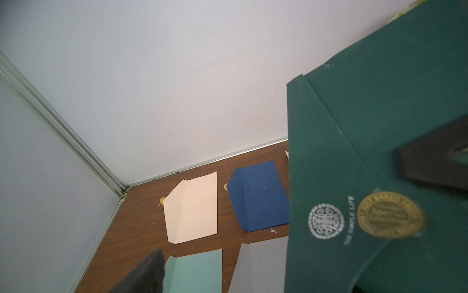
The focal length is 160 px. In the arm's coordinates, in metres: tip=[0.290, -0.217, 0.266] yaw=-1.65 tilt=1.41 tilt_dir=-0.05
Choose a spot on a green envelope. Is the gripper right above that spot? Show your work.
Green envelope: at (389, 90)
Where the gripper would land: below the picture
Gap right in the picture ≈ 0.102 m
Gap up in the picture ≈ 0.050 m
Picture right, in the arm's axes = (cos(yaw), sin(yaw)) = (cos(-1.65), sin(-1.65)) = (-0.079, -0.997)
Picture up, in the arm's axes = (-sin(yaw), cos(yaw)) = (0.997, -0.079)
Move = gap right × picture right + gap up × picture up = 0.102 × (-0.079, -0.997) + 0.050 × (0.997, -0.079) = (0.042, -0.106) m
Goal = tip + move = (0.290, -0.217) + (0.042, -0.106) = (0.332, -0.323) m
Distance to move = √(0.042² + (-0.106)²) = 0.114 m
Lined up (within 0.02 m)? 0.114 ≥ 0.02, so no
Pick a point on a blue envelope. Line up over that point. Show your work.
Blue envelope: at (256, 188)
Where the gripper would land: below the picture
Gap right in the picture ≈ 0.011 m
Gap up in the picture ≈ 0.280 m
Picture right, in the arm's axes = (cos(yaw), sin(yaw)) = (cos(-1.65), sin(-1.65)) = (-0.079, -0.997)
Picture up, in the arm's axes = (-sin(yaw), cos(yaw)) = (0.997, -0.079)
Move = gap right × picture right + gap up × picture up = 0.011 × (-0.079, -0.997) + 0.280 × (0.997, -0.079) = (0.278, -0.033) m
Goal = tip + move = (0.290, -0.217) + (0.278, -0.033) = (0.568, -0.250) m
Distance to move = √(0.278² + (-0.033)²) = 0.280 m
Already lined up (within 0.02 m)? 0.280 ≥ 0.02, so no
